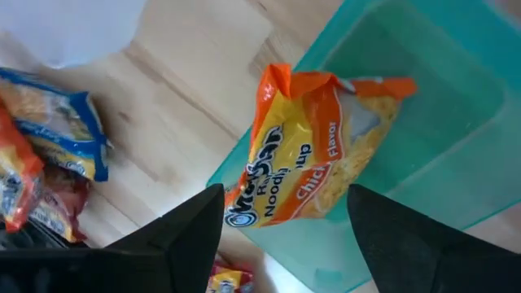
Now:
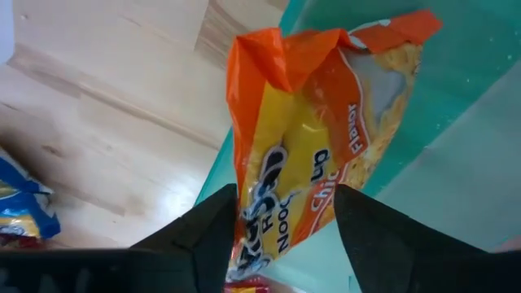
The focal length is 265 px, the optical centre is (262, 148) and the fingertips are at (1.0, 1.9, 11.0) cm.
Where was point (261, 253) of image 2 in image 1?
[251, 207]
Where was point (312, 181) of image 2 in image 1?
[296, 165]
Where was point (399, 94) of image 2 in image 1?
[373, 128]
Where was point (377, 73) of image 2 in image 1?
[357, 108]
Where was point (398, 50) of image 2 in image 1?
[379, 99]
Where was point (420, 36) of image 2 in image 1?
[399, 93]
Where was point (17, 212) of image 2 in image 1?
[86, 154]
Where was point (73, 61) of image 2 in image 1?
[164, 58]
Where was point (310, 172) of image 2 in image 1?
[296, 157]
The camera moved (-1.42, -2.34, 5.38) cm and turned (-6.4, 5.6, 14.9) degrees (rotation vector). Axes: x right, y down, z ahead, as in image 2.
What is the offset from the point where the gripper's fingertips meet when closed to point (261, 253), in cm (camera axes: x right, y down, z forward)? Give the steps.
Match in image 1: (251, 207)
Lens distortion: small
With the camera's turn undone = (251, 207) rotated by (6.4, -5.6, -14.9) degrees = (237, 181)
Parallax in y = 181 - 253 = -72 px
Pixels from centre = 181 - 148 = 33 px
Depth = (focal length × move down - pixels from centre × move ahead) / parallax = (265 × (-2.34) - 33 × 5.38) / (-72) = (-620.1 - 177.54) / (-72) = -797.64 / (-72) = 11.1 cm
Right of the camera = (x - centre x) × depth / focal length = (261 - 262) × 11.1 / 265 = 0.0 cm
Down from the camera = (y - centre y) × depth / focal length = (253 - 148) × 11.1 / 265 = 4.4 cm
Offset = (right, down, depth) - fingertips = (0.0, 4.4, 11.1) - (1.0, 1.9, 11.0) = (-1.0, 2.5, 0.1) cm
Between the fingers? no
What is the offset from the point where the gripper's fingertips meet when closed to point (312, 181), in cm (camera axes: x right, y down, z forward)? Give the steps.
Match in image 1: (296, 165)
Lens distortion: small
With the camera's turn undone = (296, 165) rotated by (6.4, -5.6, -14.9) degrees = (270, 130)
Parallax in y = 130 - 181 = -51 px
Pixels from centre = 130 - 148 = -18 px
Depth = (focal length × move down - pixels from centre × move ahead) / parallax = (265 × (-2.34) - (-18) × 5.38) / (-51) = (-620.1 - (-96.84)) / (-51) = -523.26 / (-51) = 10.3 cm
Right of the camera = (x - centre x) × depth / focal length = (312 - 262) × 10.3 / 265 = 1.9 cm
Down from the camera = (y - centre y) × depth / focal length = (181 - 148) × 10.3 / 265 = 1.3 cm
Offset = (right, down, depth) - fingertips = (1.9, 1.3, 10.3) - (1.0, 1.9, 11.0) = (0.9, -0.6, -0.7) cm
Between the fingers? yes
